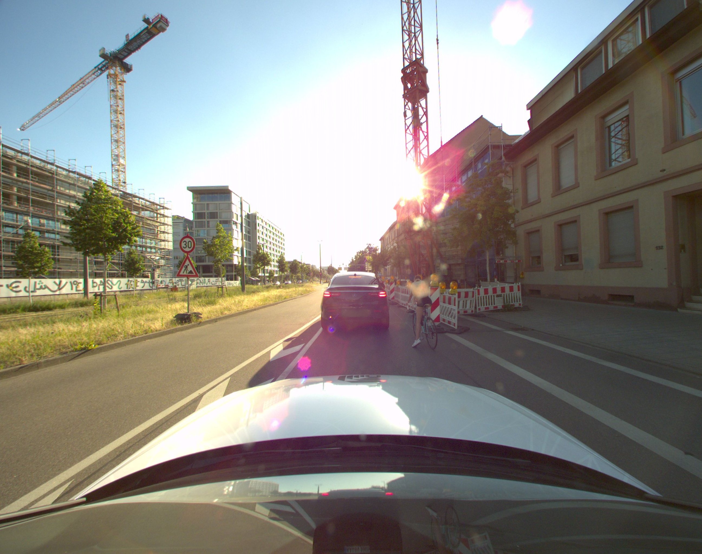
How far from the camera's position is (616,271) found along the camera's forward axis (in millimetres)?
9934

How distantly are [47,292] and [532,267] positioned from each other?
53001 mm

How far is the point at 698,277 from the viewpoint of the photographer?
26.9ft

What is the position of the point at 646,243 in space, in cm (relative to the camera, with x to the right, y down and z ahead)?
(985, -106, 892)

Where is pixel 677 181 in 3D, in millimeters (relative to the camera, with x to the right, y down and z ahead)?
(9834, -2853, 8029)

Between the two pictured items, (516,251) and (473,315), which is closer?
(473,315)

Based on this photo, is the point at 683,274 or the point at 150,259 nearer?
the point at 683,274

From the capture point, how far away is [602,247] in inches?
411

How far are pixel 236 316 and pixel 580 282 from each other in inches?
582

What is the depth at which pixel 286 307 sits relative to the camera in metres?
14.0

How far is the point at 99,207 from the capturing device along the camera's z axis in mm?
10635

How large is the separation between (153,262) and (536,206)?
73.9m

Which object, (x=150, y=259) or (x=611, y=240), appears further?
(x=150, y=259)

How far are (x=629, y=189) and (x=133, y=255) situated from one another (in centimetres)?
4226

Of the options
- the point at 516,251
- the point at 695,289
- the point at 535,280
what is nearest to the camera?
the point at 695,289

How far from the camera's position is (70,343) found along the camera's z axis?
5799 mm

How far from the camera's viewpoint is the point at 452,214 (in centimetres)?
1237

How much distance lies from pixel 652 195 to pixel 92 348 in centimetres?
1611

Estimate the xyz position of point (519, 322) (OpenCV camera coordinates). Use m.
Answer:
(5.34, 1.50, 8.54)

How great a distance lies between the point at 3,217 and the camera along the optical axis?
1322 inches

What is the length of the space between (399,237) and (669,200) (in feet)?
136

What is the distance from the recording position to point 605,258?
10.4 metres

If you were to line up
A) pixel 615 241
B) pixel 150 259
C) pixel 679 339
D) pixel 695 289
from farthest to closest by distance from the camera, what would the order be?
pixel 150 259 → pixel 615 241 → pixel 695 289 → pixel 679 339
